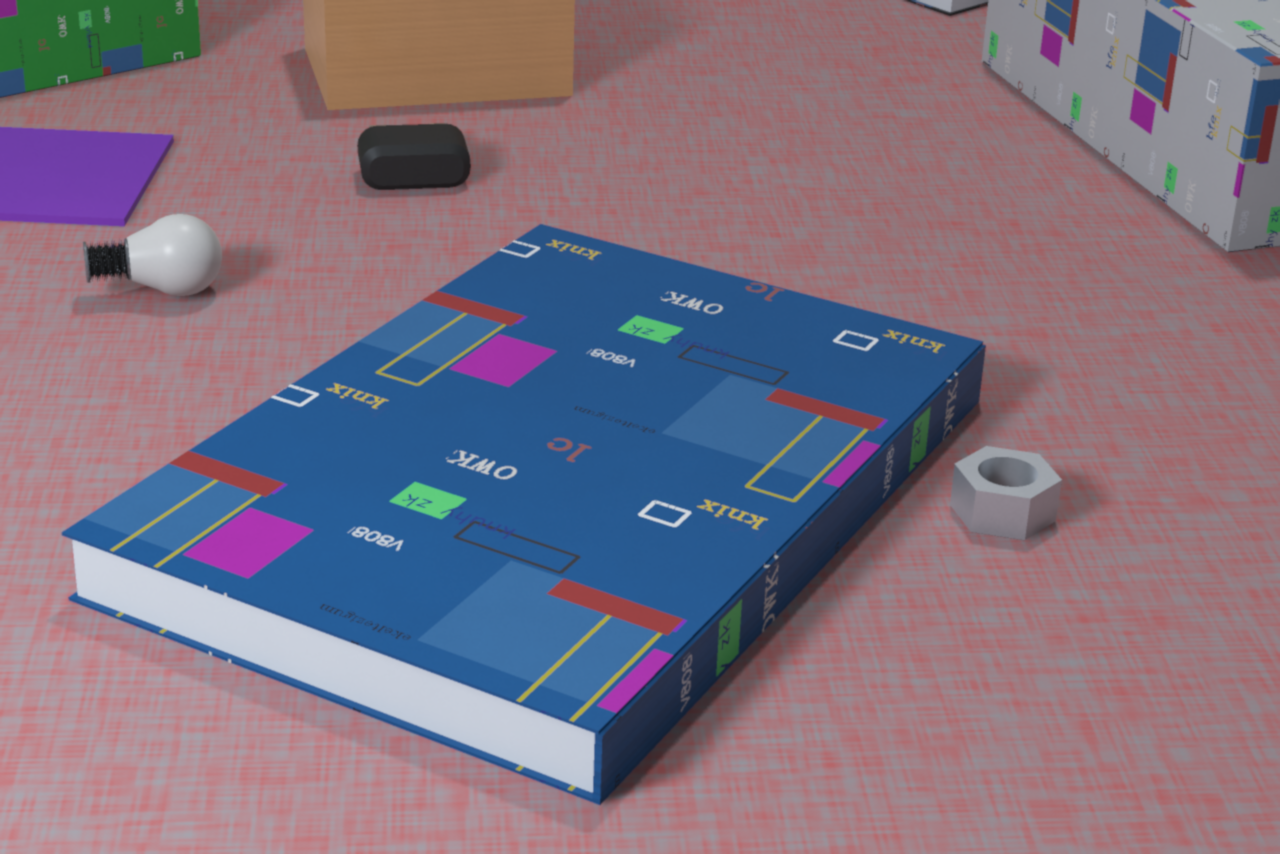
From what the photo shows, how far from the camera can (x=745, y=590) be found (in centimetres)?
55.7

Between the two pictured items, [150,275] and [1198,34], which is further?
[1198,34]

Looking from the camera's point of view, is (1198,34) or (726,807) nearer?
(726,807)

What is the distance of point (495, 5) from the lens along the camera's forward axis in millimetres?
880

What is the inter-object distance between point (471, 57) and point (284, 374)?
24.0 centimetres

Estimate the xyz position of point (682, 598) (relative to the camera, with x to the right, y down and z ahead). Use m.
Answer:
(0.010, 0.042, 0.551)

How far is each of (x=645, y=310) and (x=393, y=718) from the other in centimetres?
19.6

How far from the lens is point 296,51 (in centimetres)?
94.0

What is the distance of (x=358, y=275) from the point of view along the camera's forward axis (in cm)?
75.2

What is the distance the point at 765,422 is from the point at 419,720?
148 millimetres

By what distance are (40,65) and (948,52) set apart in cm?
37.7

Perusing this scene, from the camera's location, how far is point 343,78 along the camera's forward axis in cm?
87.8

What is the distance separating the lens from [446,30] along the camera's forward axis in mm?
879

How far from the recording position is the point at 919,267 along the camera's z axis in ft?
2.538

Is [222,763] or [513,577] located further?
[513,577]

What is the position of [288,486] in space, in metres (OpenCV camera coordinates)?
(-0.092, 0.016, 0.591)

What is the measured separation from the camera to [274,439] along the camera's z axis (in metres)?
0.612
